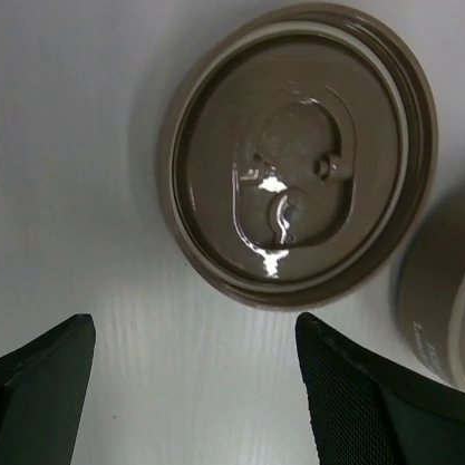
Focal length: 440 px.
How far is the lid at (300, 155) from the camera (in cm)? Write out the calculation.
Actual size ≈ 11.7 cm
Edge pixels: (181, 245), (418, 67)
Size in the image = √((418 - 181)² + (245 - 67)²) = 296 px
Depth = focal length · actual size / size in the image = 440 · 11.7 / 296 = 17.4 cm
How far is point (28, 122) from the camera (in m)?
0.152
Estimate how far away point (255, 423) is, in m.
0.222
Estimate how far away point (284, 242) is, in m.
0.189
